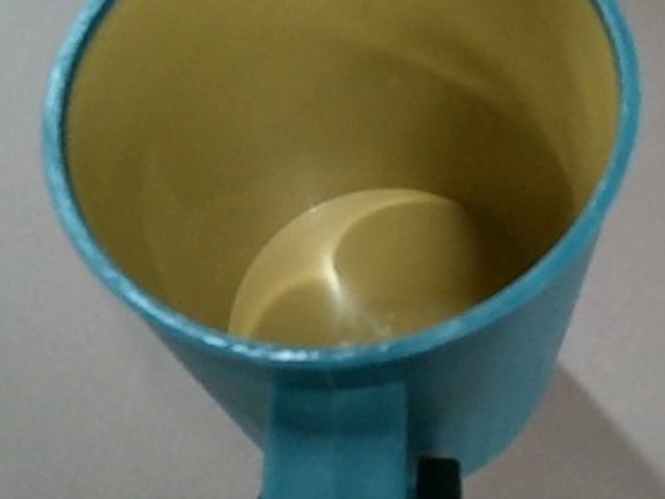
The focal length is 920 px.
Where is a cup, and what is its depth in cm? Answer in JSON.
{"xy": [343, 108], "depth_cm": 17.3}
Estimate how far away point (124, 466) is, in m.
0.24
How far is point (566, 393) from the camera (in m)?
0.24
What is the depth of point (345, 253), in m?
0.20
